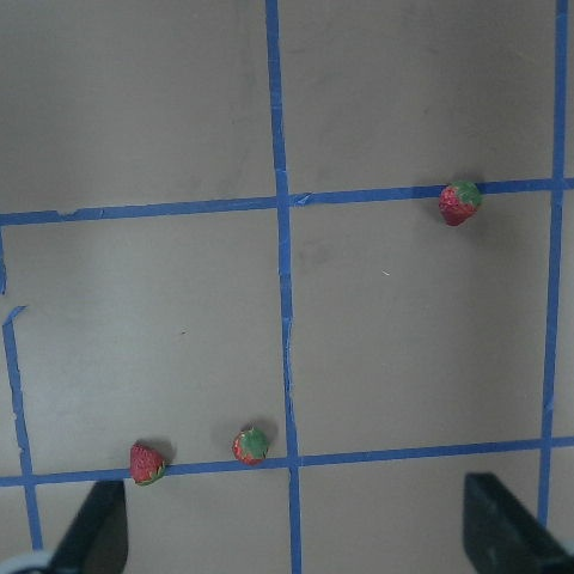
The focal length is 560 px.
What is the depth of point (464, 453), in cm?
52.2
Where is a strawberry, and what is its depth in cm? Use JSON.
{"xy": [460, 196], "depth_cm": 44.4}
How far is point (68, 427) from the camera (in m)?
0.505
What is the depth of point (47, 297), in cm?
48.1
